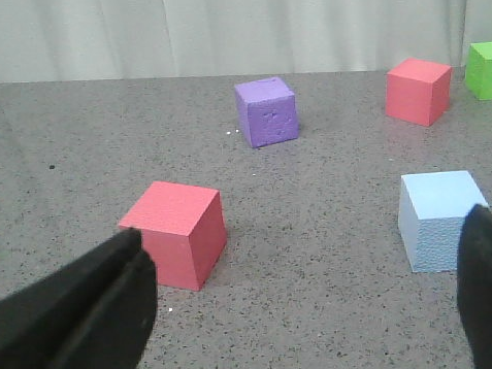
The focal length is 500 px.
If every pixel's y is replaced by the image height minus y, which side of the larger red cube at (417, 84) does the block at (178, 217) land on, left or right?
Left

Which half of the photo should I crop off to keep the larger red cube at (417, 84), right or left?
Left

